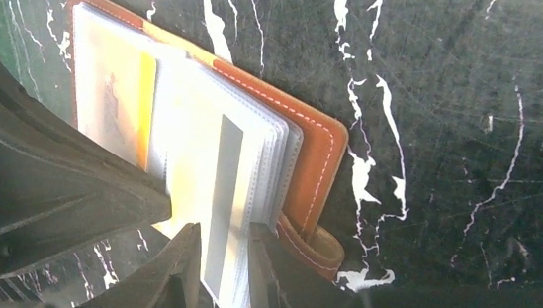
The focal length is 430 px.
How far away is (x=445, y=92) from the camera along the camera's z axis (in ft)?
0.385

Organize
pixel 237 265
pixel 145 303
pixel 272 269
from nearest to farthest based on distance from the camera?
pixel 145 303, pixel 272 269, pixel 237 265

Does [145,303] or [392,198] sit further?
[392,198]

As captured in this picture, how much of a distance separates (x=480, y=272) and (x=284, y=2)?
99 millimetres

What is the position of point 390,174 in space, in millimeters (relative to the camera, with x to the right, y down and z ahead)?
(36, 6, 134)

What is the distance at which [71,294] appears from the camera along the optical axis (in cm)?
35.3

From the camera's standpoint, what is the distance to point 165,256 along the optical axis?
107 mm

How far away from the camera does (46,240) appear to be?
179mm

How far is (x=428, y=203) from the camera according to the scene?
0.423ft

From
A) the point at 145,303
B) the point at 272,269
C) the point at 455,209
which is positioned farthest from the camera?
the point at 455,209

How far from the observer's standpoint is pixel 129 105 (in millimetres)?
189

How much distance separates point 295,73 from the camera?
0.144 meters

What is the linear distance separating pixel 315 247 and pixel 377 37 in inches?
2.87

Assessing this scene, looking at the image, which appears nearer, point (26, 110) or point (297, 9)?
point (297, 9)

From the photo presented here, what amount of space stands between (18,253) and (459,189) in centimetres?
17.0

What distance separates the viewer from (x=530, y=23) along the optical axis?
10.2 centimetres

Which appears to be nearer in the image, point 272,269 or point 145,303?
point 145,303

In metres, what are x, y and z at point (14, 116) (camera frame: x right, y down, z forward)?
(-0.098, -0.014, 0.154)

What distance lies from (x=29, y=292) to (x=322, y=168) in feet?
1.449

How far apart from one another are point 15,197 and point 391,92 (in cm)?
14.7

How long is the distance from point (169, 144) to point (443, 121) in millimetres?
106

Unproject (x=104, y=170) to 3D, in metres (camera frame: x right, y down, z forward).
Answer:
(-0.070, 0.007, 0.174)

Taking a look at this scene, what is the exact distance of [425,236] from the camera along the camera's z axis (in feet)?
0.434
